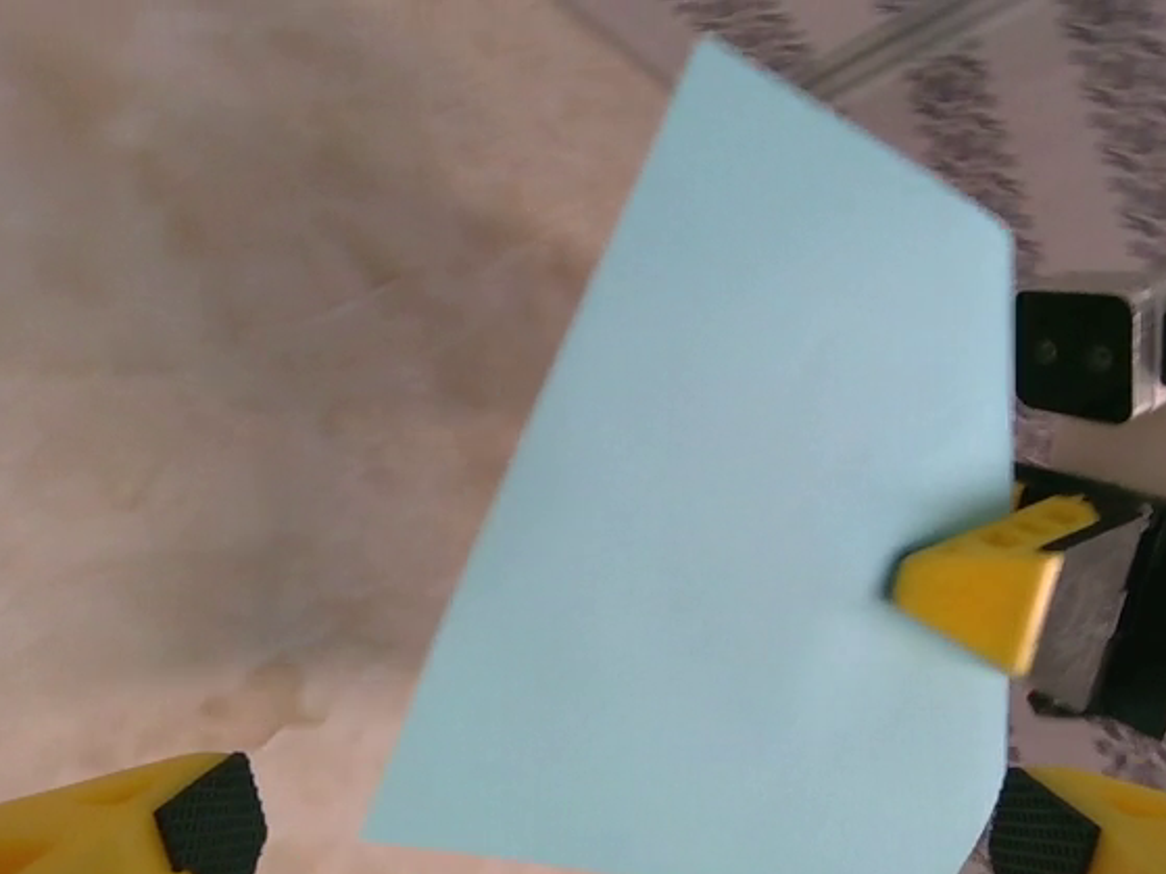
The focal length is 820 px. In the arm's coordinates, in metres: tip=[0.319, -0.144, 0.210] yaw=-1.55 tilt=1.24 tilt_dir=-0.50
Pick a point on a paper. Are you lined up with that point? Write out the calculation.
Paper: pixel (678, 689)
Going straight down, the gripper lands: left of the picture
Error right in the picture: about 0.090 m
Error up in the picture: about 0.043 m
Picture right, in the arm's axes = (cos(yaw), sin(yaw)) = (cos(-1.55), sin(-1.55)) = (0.021, -1.000)
Picture up, in the arm's axes = (-sin(yaw), cos(yaw)) = (1.000, 0.021)
Move = error right * picture right + error up * picture up = 0.090 * (0.021, -1.000) + 0.043 * (1.000, 0.021) = (0.045, -0.089) m
Target = tip + move = (0.319, -0.144) + (0.045, -0.089) = (0.364, -0.233) m
Distance to move = sqrt(0.045^2 + (-0.089)^2) = 0.100 m
Lined up (within 0.02 m)? 0.100 >= 0.02, so no
